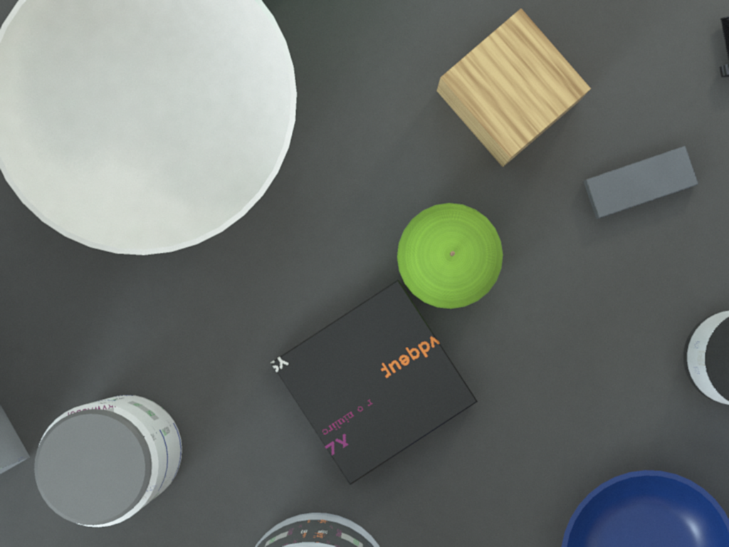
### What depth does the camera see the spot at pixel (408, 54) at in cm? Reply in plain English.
Its depth is about 112.9 cm.

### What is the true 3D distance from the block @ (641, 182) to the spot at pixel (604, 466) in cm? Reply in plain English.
approx 16.9 cm

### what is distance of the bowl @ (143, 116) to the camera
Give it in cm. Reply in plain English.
That's 112.4 cm.

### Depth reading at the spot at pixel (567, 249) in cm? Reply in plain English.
Depth: 112.5 cm.

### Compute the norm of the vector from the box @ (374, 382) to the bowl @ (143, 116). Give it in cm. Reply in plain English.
I'd say 20.9 cm.

